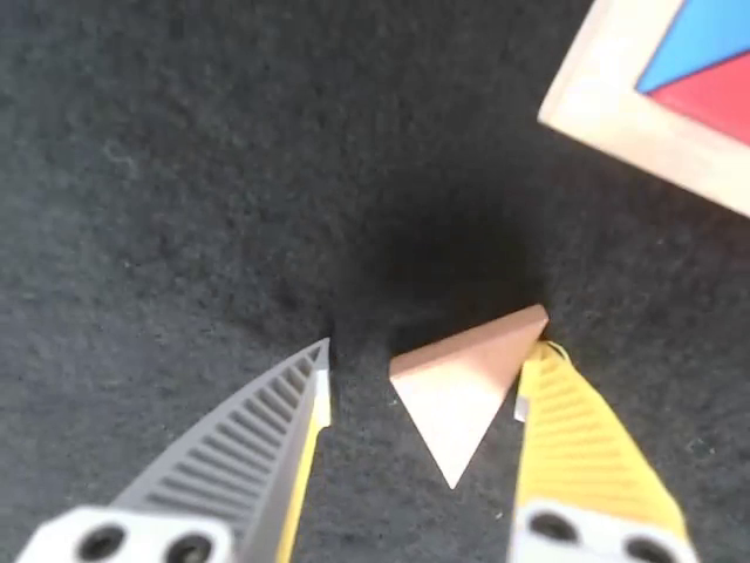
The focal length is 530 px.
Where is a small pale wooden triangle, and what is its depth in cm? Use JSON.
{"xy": [451, 384], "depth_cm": 11.8}
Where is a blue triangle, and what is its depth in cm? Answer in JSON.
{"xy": [709, 32], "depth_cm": 8.6}
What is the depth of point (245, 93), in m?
0.10
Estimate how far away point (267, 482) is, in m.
0.09
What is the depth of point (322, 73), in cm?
10.0
